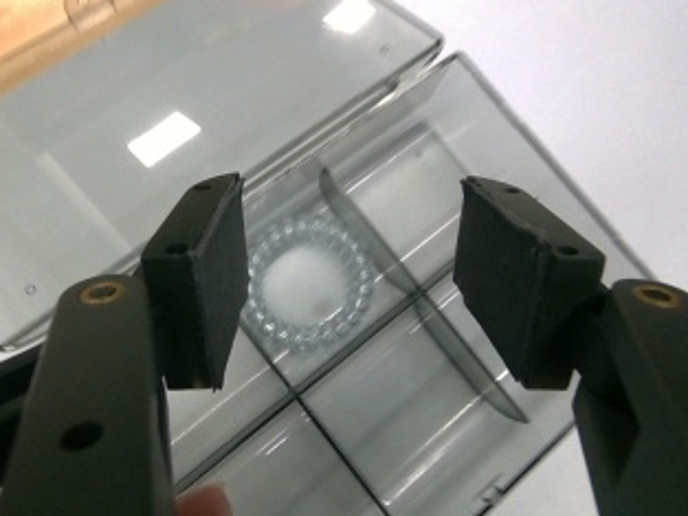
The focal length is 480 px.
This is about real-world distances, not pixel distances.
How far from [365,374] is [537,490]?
82 mm

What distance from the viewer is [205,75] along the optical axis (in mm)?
206

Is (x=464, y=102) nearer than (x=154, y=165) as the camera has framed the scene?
No

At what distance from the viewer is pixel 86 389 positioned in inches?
2.25

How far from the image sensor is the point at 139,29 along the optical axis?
20.5cm

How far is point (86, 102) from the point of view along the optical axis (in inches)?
7.68

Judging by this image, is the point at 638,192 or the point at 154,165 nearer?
the point at 154,165

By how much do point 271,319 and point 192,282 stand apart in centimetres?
11.2

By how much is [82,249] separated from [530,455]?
19.7cm

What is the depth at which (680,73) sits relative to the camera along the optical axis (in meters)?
0.242

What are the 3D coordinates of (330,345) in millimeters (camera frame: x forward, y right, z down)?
(191, -6, 35)

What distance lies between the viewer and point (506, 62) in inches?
8.94

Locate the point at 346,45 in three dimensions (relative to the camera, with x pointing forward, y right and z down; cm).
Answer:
(21.8, 0.1, -9.8)

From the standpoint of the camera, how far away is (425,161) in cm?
21.2

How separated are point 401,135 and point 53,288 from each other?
156 mm

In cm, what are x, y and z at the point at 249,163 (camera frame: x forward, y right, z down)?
(20.0, -4.0, -4.0)

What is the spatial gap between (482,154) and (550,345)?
0.146m

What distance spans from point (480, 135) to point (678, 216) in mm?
100

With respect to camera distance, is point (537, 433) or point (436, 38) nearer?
point (537, 433)

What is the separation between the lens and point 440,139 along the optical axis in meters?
0.216

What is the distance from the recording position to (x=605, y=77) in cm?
23.4
